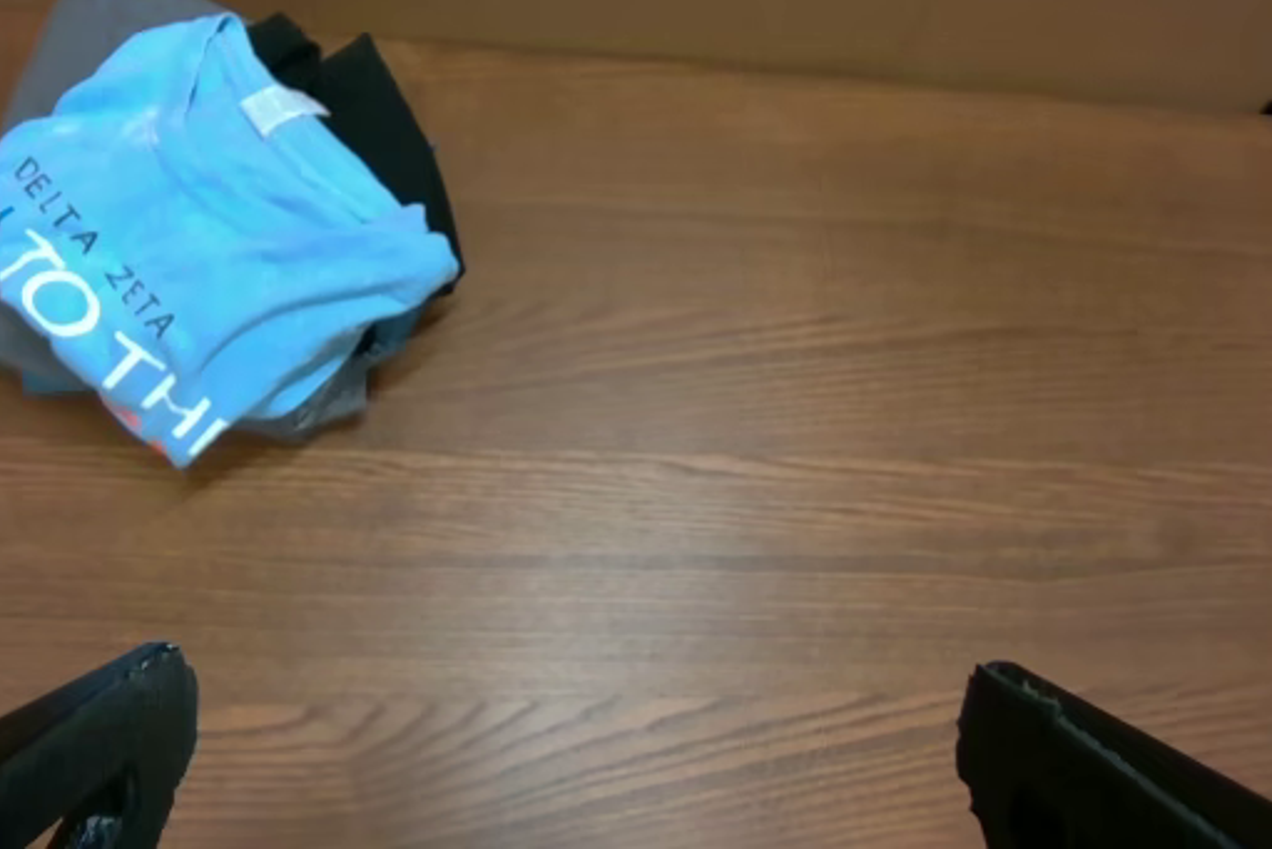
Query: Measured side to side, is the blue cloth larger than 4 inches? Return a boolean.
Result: true
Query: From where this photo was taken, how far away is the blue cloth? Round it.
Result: roughly 17 inches
